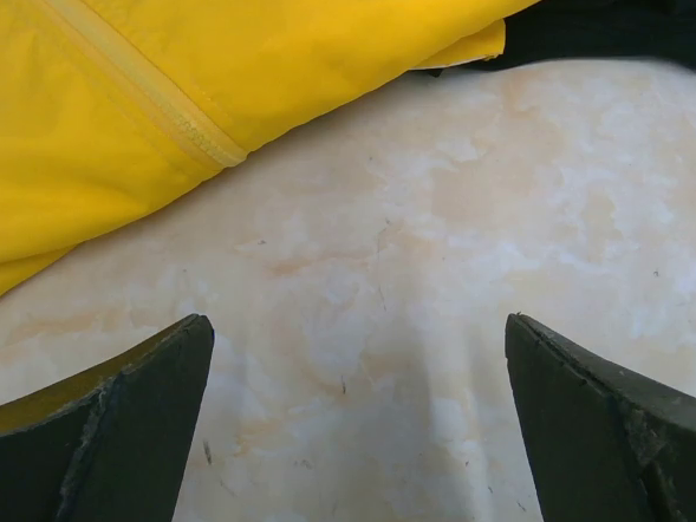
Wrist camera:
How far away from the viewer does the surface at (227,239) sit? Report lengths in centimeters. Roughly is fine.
24 cm

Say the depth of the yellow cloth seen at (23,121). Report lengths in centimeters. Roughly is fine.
21 cm

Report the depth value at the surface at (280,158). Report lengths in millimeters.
257 mm

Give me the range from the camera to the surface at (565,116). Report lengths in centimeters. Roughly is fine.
25 cm

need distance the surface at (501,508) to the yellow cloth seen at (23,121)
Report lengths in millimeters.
238 mm

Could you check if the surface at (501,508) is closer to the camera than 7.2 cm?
no

